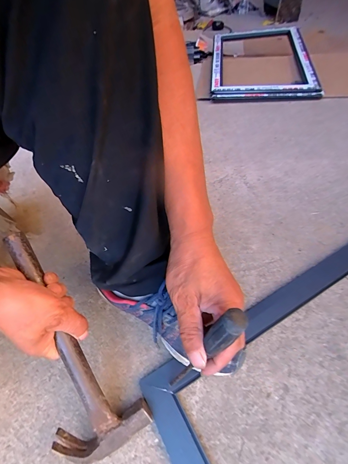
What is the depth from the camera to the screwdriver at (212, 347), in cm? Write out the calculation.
Edges: (169, 384), (245, 312)
True span parallel to the image plane ≈ 12.0 cm
Span in the image = √((245 - 169)² + (384 - 312)²) = 105 px
Focal length ≈ 250 px
Depth = focal length × true span / span in the image = 250 × 12.0 / 105 = 28.6 cm
